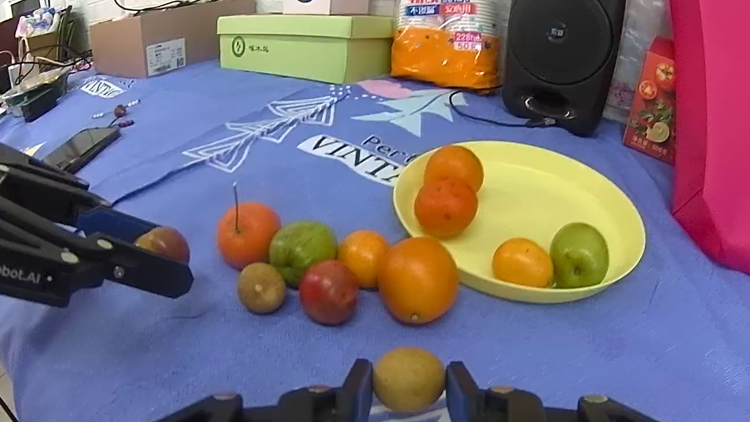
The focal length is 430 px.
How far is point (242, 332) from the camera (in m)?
0.21
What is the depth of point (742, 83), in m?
0.25
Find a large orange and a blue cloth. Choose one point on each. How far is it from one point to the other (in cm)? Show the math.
Large orange: at (417, 279), depth ≈ 20.4 cm
Blue cloth: at (662, 358), depth ≈ 20.5 cm
Difference across the image ≈ 14.6 cm
Depth difference = 20.5 − 20.4 = 0.1 cm
Total distance = √(difference across the image² + depth difference²) = √(14.6² + 0.1²) = 14.6 cm
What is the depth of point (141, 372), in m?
0.18
